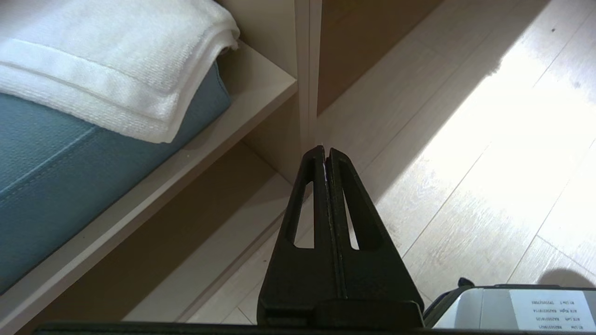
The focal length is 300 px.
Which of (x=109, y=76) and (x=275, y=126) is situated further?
(x=275, y=126)

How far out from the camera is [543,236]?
27.23 inches

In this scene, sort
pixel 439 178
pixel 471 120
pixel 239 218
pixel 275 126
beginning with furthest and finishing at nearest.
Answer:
pixel 471 120 > pixel 439 178 > pixel 239 218 > pixel 275 126

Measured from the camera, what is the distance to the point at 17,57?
0.212 meters

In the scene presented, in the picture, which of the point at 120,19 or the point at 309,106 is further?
the point at 309,106

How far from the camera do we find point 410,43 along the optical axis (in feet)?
3.096

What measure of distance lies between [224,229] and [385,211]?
14.78 inches

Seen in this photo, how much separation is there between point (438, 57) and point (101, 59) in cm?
94.3

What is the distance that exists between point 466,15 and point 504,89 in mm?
308

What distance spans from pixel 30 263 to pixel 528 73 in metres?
1.175

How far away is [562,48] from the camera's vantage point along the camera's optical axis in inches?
36.65

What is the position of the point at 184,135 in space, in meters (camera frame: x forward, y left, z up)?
(0.299, 0.113, 0.034)

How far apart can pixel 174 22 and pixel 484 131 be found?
0.828 m

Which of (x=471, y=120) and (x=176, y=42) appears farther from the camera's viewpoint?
(x=471, y=120)

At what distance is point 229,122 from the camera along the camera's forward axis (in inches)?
12.81

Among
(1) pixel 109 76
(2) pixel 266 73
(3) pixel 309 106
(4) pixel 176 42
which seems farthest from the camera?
(3) pixel 309 106

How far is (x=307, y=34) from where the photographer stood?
0.306m

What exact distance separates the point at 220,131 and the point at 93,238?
15.6 cm

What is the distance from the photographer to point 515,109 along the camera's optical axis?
841 millimetres

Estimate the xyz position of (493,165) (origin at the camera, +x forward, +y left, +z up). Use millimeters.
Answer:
(770, -500, 10)

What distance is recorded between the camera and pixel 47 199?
0.753 feet

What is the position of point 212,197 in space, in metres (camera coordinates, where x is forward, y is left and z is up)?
(0.659, 0.189, -0.059)

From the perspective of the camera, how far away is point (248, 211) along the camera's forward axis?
64.6cm
